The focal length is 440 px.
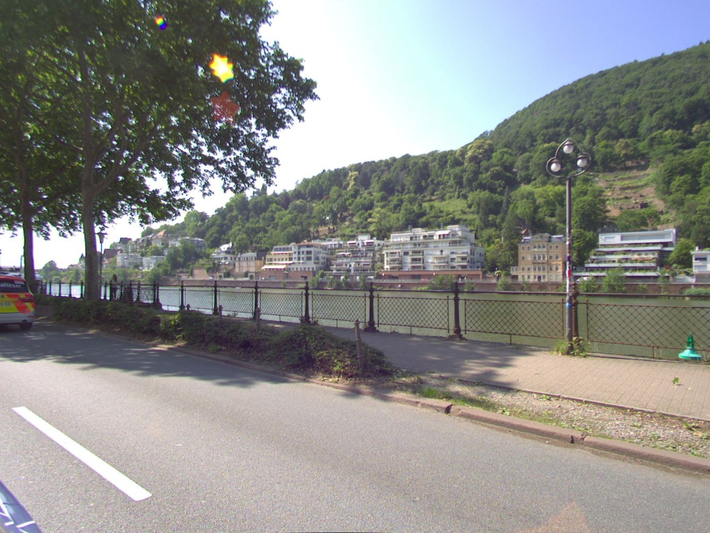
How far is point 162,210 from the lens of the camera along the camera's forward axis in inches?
1209

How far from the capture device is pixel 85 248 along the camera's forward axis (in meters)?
19.4

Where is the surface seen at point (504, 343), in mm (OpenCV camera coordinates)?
(3227, 1618, 9711)

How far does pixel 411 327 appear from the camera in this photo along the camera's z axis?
11.0 m

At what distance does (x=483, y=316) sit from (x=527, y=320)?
953 millimetres

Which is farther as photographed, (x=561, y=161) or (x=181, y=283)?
(x=181, y=283)

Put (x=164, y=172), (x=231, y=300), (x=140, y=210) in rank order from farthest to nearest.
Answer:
1. (x=140, y=210)
2. (x=164, y=172)
3. (x=231, y=300)

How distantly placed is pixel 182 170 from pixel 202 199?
241 centimetres

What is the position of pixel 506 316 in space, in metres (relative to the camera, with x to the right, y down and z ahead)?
(3.23, 1.04, 9.54)

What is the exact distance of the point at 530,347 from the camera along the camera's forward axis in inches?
358

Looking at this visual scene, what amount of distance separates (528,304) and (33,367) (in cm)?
932

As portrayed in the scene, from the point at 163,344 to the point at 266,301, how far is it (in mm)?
4850

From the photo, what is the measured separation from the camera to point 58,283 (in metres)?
33.1

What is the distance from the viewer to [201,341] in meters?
9.63

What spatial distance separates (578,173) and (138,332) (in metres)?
10.9

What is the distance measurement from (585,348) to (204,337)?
25.2 feet

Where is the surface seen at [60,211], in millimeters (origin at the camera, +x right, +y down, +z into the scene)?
(-26343, -4781, 38716)

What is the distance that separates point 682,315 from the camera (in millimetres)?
7712

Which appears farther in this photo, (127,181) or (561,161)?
(127,181)

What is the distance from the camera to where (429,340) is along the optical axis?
1032 centimetres

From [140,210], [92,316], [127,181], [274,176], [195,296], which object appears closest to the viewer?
[92,316]

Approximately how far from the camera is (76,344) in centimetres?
1040

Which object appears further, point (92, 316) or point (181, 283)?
point (181, 283)
